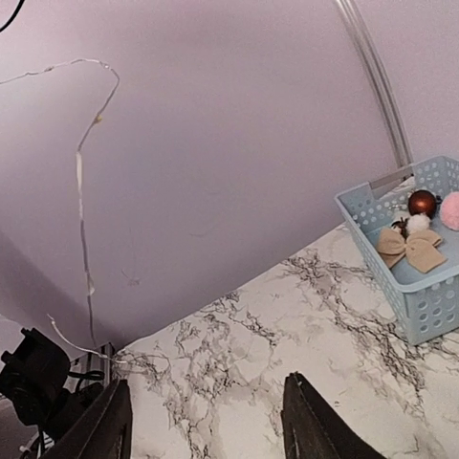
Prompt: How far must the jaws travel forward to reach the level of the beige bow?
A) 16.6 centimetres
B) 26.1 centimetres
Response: B)

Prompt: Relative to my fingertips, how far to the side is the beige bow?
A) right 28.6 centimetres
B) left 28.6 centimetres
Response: A)

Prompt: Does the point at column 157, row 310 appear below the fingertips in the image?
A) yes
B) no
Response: B)

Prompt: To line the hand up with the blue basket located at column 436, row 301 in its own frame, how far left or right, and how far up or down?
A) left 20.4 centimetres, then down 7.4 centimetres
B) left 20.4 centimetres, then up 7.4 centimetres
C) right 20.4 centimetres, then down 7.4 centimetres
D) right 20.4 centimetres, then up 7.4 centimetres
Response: C)

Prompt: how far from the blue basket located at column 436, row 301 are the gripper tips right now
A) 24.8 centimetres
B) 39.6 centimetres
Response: A)

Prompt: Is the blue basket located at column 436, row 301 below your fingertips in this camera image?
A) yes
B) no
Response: B)

